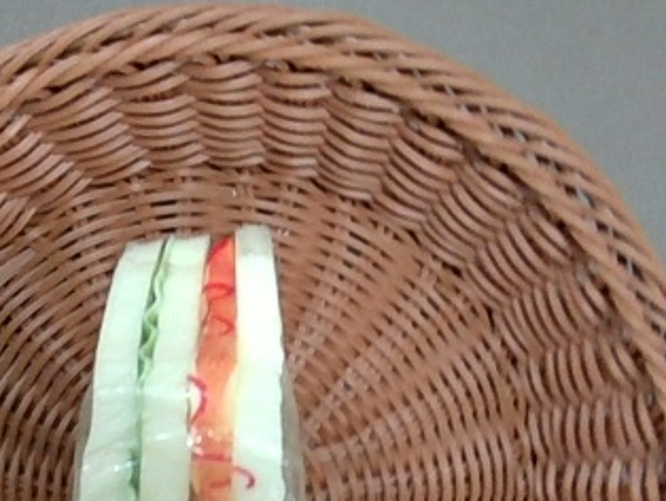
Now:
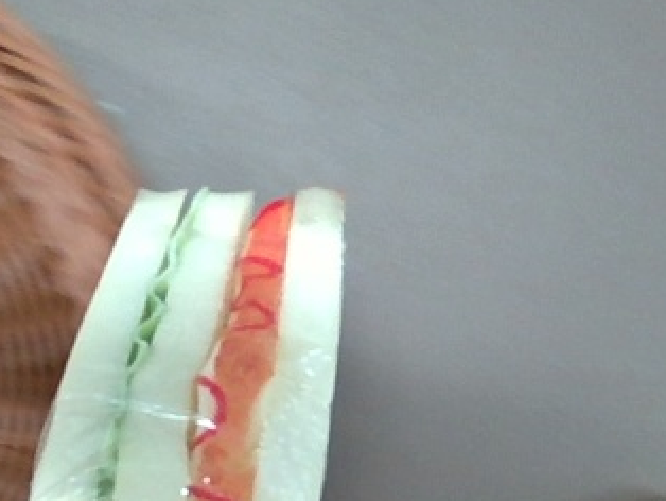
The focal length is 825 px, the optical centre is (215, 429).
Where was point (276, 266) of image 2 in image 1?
moved
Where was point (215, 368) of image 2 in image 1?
moved
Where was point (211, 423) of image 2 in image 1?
moved
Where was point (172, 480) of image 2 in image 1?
moved
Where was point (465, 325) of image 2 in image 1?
out of view
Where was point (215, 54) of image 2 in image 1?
out of view
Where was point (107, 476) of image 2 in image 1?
moved
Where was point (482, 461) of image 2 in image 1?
out of view
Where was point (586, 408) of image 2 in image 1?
out of view
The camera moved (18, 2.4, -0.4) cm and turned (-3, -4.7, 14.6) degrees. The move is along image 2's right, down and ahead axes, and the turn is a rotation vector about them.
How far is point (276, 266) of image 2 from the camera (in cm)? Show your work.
Same point in image 1: it moved, so can't triangulate
Depth ≈ 16.5 cm
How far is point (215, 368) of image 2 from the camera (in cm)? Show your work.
Same point in image 1: it moved, so can't triangulate
Depth ≈ 15.2 cm
